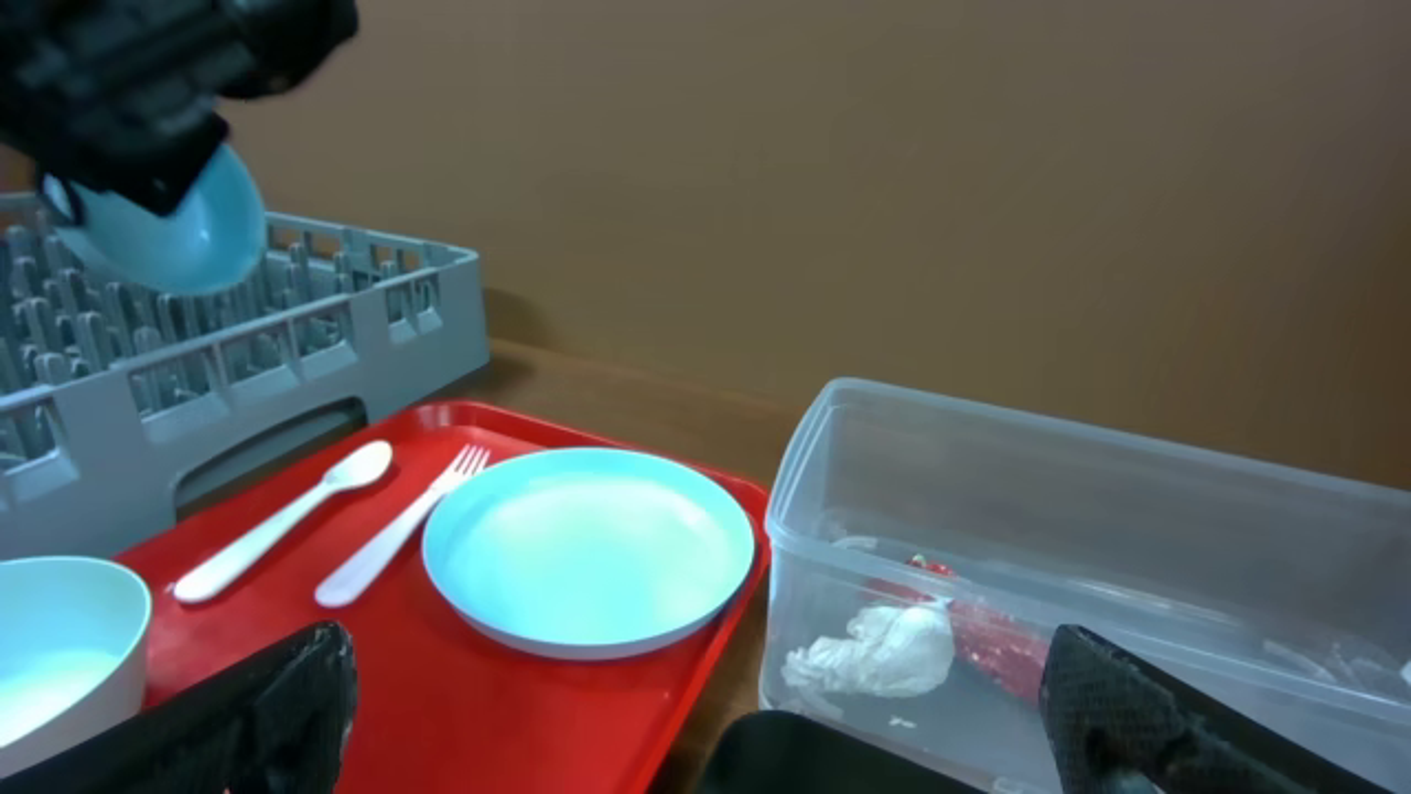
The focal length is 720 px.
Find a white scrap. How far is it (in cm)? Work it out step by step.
Location: (889, 662)
Edge pixels: (799, 650), (953, 650)
Size in the image = 953 - 799 = 154 px
True size: about 6.2 cm
Distance from the camera = focal length * true size / size in the image = 720 * 6.2 / 154 = 29.0 cm
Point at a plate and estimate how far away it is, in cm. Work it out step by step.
Location: (585, 543)
Edge pixels: (424, 553), (752, 553)
Size in the image = 752 - 424 = 328 px
True size: about 17.8 cm
Distance from the camera = focal length * true size / size in the image = 720 * 17.8 / 328 = 39.1 cm
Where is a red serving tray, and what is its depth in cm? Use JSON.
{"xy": [488, 717], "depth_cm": 30.8}
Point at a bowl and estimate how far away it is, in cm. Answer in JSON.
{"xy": [76, 603], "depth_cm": 30.3}
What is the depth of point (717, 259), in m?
0.62
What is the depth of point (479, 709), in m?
0.31
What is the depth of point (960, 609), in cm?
25.8
